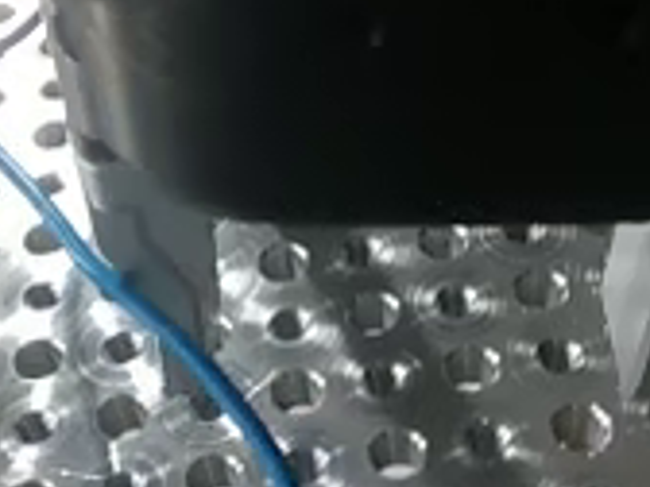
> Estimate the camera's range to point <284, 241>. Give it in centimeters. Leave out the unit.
20.9
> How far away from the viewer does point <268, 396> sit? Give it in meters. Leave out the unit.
0.188
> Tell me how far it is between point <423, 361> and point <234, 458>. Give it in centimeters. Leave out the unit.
3.5
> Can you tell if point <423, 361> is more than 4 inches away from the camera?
Yes.
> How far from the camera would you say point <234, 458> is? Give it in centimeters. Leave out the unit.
18.0
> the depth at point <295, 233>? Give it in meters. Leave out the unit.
0.209
